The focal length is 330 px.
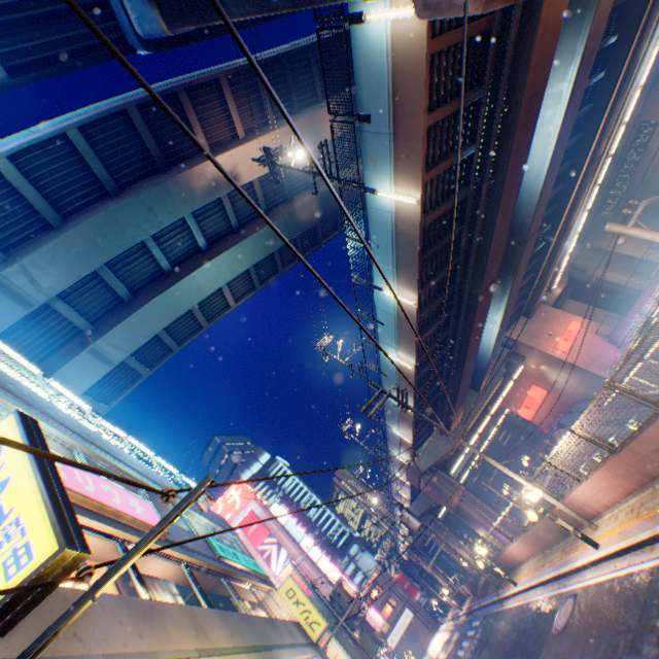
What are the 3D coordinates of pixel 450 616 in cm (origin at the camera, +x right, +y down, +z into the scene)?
(1583, 3753, 4312)

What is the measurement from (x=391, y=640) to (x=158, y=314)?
66797 millimetres

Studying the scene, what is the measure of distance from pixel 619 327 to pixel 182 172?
1490 inches

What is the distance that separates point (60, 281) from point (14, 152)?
5743mm

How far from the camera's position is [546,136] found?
50.4ft

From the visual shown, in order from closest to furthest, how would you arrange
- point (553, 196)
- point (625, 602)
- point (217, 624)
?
1. point (217, 624)
2. point (625, 602)
3. point (553, 196)

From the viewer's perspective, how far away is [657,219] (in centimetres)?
4134

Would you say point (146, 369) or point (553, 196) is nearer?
point (146, 369)

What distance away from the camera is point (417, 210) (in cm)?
1203

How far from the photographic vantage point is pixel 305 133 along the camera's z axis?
75.8 feet

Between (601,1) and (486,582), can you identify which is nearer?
(601,1)

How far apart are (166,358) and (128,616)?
21.6 m

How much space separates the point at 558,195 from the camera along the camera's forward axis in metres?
26.4

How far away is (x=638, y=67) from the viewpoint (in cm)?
459

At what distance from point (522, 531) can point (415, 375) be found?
373 inches

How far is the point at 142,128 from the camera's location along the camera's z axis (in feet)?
57.2

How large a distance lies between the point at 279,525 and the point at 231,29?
54915mm

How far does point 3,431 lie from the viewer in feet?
14.5

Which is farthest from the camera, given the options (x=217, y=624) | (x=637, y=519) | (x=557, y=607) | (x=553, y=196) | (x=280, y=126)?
(x=553, y=196)

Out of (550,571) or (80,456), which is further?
(550,571)

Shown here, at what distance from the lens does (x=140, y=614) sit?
522 cm

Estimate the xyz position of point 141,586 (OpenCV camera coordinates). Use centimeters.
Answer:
(-352, 482, 618)

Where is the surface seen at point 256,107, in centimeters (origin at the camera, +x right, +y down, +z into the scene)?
(-476, -1456, 2162)
